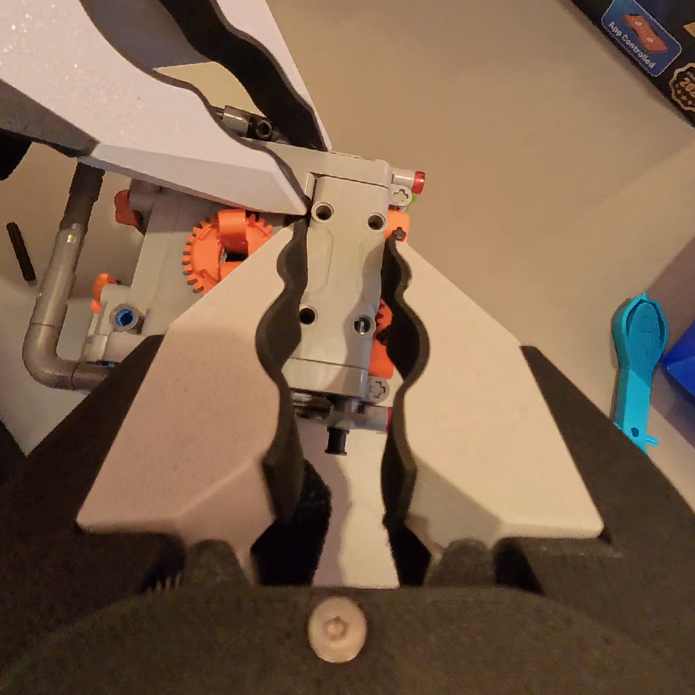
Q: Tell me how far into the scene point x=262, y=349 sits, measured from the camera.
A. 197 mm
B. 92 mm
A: B. 92 mm
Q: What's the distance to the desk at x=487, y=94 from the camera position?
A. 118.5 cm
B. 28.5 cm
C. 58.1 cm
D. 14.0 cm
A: B. 28.5 cm
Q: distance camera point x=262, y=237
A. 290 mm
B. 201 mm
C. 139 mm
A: C. 139 mm
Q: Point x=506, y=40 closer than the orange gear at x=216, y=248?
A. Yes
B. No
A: B. No
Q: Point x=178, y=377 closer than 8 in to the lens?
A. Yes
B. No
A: A. Yes
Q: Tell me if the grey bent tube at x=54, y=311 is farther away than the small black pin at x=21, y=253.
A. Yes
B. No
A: B. No
